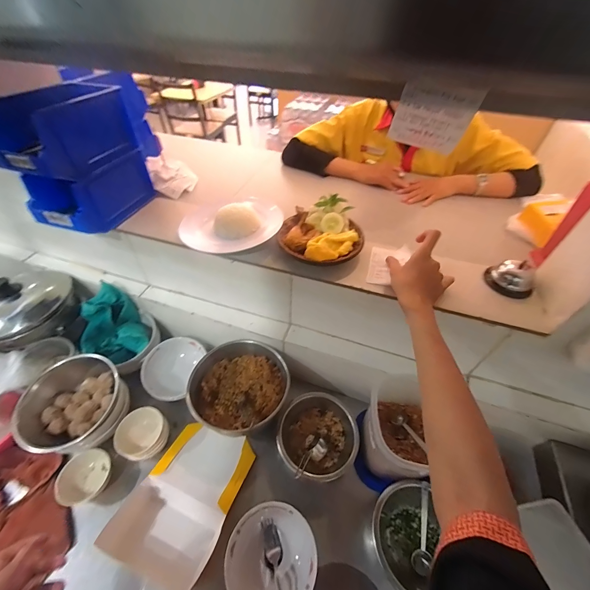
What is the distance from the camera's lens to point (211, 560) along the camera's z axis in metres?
0.471

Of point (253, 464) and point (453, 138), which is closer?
point (453, 138)

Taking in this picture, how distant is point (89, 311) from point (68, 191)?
0.309 m

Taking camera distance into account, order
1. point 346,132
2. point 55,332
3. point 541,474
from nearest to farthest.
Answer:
point 541,474 → point 55,332 → point 346,132

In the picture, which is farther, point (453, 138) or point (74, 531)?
point (74, 531)

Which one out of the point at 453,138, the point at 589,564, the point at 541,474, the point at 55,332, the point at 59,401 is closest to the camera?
the point at 453,138

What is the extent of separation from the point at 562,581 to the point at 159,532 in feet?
2.290

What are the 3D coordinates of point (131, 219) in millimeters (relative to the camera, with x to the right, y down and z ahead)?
(-382, -176, 655)

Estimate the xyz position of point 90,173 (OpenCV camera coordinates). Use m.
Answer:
(-0.411, -0.243, 0.560)

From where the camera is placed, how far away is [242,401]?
0.669 m

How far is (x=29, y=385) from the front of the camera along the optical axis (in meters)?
0.602

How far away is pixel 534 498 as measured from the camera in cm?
52.6

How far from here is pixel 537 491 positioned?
0.525 m

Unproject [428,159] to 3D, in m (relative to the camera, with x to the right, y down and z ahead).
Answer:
(0.415, -0.421, 0.869)

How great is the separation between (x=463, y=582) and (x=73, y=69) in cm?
99.9

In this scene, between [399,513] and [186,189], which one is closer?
[399,513]

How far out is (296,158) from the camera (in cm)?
87.9

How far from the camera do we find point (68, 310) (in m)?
0.752

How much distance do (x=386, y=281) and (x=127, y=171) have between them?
0.623 m

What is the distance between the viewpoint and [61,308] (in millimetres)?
724

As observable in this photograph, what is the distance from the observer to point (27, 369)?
0.603 meters

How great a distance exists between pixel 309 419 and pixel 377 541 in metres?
0.243

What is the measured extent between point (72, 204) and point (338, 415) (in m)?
0.722
